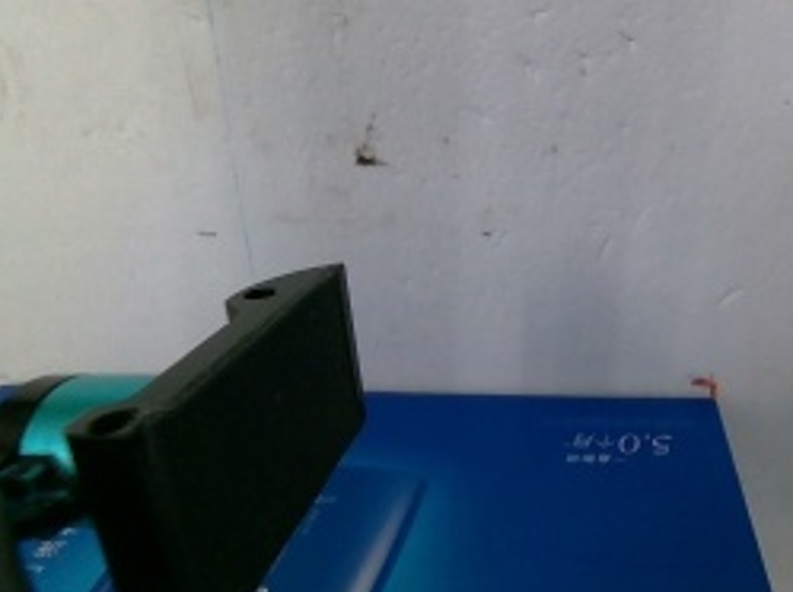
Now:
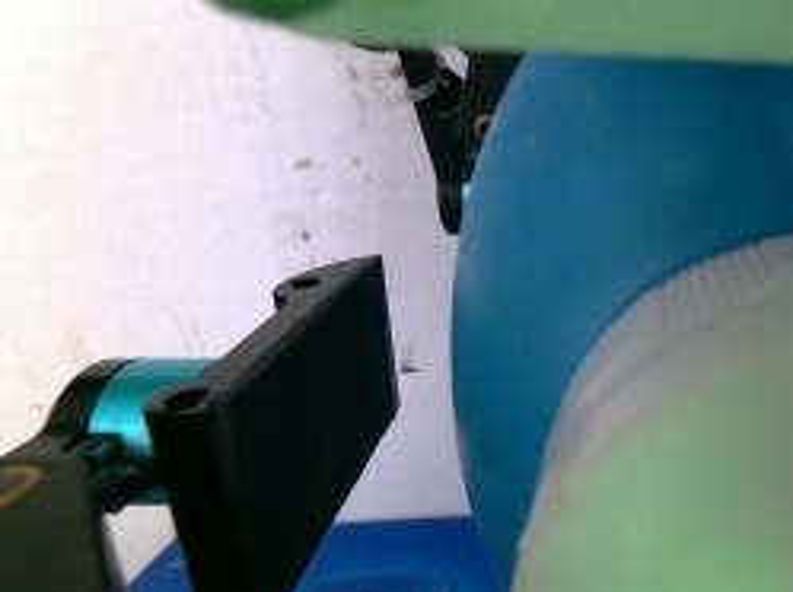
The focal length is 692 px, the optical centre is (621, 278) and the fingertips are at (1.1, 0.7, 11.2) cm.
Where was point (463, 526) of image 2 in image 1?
[437, 404]
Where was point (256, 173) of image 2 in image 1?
out of view
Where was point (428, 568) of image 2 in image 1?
[385, 460]
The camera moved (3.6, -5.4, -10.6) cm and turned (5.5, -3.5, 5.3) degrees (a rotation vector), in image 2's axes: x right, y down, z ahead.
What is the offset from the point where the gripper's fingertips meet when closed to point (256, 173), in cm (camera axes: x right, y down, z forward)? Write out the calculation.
In image 1: out of view, so can't triangulate
Estimated depth ≈ 29.6 cm
Right of the camera = (x - centre x) × depth / focal length = (256 - 621) × 29.6 / 692 = -15.6 cm
Down from the camera = (y - centre y) × depth / focal length = (173 - 278) × 29.6 / 692 = -4.5 cm
From the fingertips = (right, down, depth) - fingertips = (-15.6, -4.5, 29.6) - (1.1, 0.7, 11.2) = (-16.7, -5.2, 18.4) cm
If I closed now, would that point be between the fingertips? no
